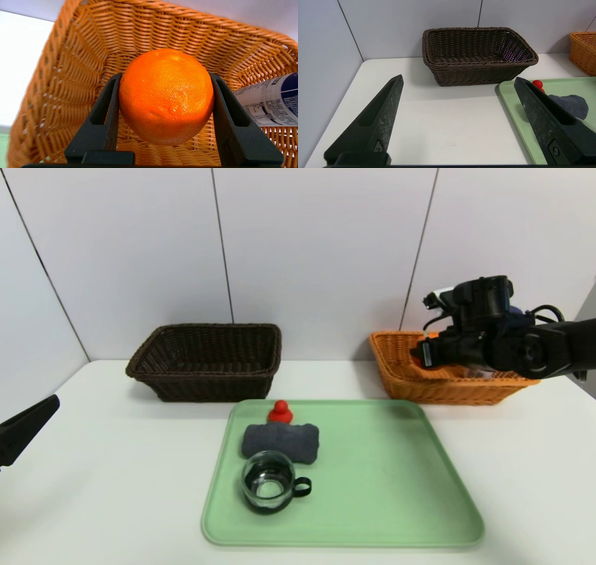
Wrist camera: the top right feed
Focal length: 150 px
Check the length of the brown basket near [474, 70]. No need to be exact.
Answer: It's about 29 cm long.
